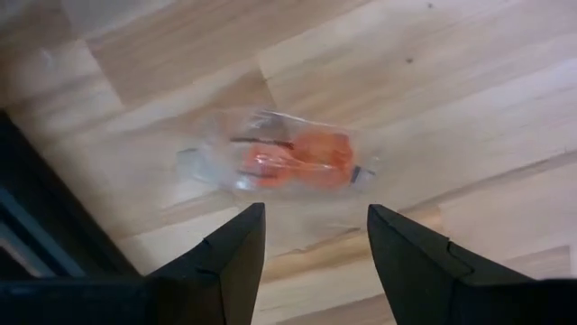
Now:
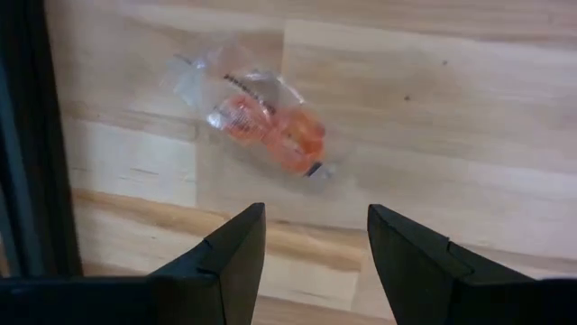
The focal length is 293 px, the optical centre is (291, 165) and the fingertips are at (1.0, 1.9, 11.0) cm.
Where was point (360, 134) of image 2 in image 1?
[382, 119]
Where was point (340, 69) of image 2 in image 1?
[329, 71]
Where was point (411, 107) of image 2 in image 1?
[417, 66]
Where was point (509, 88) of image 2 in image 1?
out of view
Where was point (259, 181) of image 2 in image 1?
[310, 210]
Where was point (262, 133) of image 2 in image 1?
[292, 170]
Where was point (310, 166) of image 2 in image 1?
[351, 174]
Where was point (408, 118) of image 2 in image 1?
[420, 78]
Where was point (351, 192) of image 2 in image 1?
[401, 175]
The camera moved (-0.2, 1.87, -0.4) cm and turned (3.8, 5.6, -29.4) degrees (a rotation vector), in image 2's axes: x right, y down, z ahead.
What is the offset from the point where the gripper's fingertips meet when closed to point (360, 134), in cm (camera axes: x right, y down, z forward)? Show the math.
Same point in image 1: (382, 119)
Lens distortion: small
With the camera's turn undone = (382, 119) rotated by (-3.8, -5.6, 29.4) degrees = (358, 181)
Parallax in y = 181 - 134 = 47 px
Pixels from centre = 181 - 165 = 16 px
Depth = (focal length × move down - pixels from centre × move ahead) / parallax = (293 × 1.87 - 16 × (-0.4)) / 47 = (547.91 - (-6.4)) / 47 = 554.31 / 47 = 11.8 cm
Right of the camera = (x - centre x) × depth / focal length = (360 - 291) × 11.8 / 293 = 2.8 cm
Down from the camera = (y - centre y) × depth / focal length = (134 - 165) × 11.8 / 293 = -1.2 cm
Offset = (right, down, depth) - fingertips = (2.8, -1.2, 11.8) - (1.0, 1.9, 11.0) = (1.8, -3.1, 0.8) cm
Is that point where the fingertips would close? no
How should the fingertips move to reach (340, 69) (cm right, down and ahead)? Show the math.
Same point in image 1: (329, 71)
Lens distortion: small
With the camera's turn undone = (329, 71) rotated by (-3.8, -5.6, 29.4) degrees = (336, 115)
Parallax in y = 115 - 69 = 46 px
Pixels from centre = 115 - 165 = -50 px
Depth = (focal length × move down - pixels from centre × move ahead) / parallax = (293 × 1.87 - (-50) × (-0.4)) / 46 = (547.91 - 20) / 46 = 527.91 / 46 = 11.5 cm
Right of the camera = (x - centre x) × depth / focal length = (340 - 291) × 11.5 / 293 = 1.9 cm
Down from the camera = (y - centre y) × depth / focal length = (69 - 165) × 11.5 / 293 = -3.8 cm
Offset = (right, down, depth) - fingertips = (1.9, -3.8, 11.5) - (1.0, 1.9, 11.0) = (0.9, -5.7, 0.5) cm
Is that point where the fingertips would close? no
